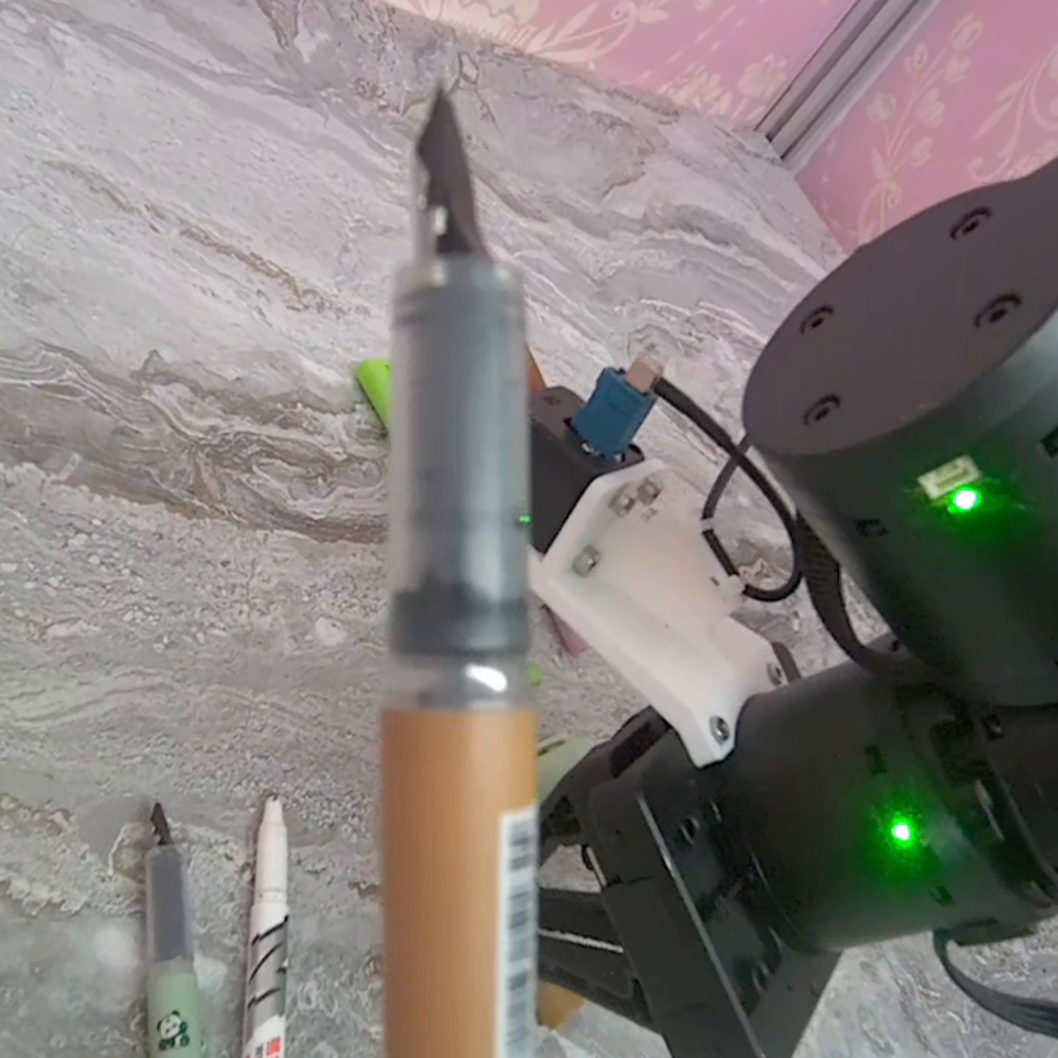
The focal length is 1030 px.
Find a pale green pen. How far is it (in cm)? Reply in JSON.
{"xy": [166, 923], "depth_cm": 25.5}
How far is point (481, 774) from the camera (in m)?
0.070
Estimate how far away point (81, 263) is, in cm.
37.0
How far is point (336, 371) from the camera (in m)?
0.410
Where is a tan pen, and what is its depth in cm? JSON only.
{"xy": [461, 707], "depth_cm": 6.9}
